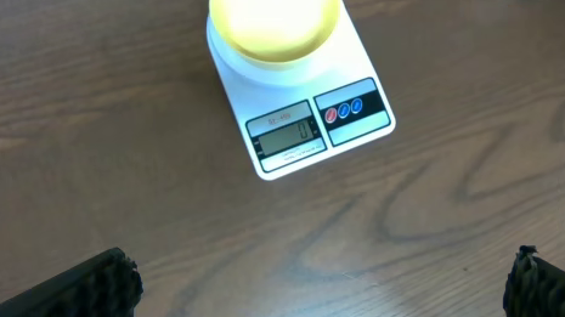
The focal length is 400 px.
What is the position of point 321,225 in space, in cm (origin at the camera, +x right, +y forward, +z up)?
(3.9, 39.3, -6.6)

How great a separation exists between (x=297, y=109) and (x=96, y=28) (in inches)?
9.24

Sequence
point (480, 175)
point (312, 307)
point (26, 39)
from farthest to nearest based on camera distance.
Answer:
point (26, 39) > point (480, 175) > point (312, 307)

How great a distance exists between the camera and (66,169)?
0.406 meters

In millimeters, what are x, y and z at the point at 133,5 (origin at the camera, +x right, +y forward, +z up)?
(-162, 443, 168)

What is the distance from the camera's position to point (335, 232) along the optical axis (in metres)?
0.391

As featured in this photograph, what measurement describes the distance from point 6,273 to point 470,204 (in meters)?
0.446

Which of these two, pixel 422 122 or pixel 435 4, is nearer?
pixel 422 122

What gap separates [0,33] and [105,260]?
45.7cm

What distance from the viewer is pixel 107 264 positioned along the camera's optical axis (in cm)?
8.9

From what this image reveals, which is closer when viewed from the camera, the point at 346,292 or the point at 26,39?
the point at 346,292

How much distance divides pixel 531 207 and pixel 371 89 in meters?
0.212

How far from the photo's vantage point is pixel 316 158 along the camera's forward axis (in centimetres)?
39.3

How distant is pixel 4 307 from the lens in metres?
0.069

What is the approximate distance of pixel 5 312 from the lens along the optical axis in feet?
0.222

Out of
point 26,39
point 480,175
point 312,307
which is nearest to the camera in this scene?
point 312,307

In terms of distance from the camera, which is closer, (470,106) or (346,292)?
(346,292)

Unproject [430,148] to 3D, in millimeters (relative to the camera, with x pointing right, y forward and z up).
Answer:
(159, 408, 10)

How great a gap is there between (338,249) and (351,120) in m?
0.129

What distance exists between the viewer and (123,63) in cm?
42.9

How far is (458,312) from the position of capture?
37.4 centimetres

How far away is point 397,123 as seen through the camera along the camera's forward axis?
414 mm

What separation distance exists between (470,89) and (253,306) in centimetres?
32.4
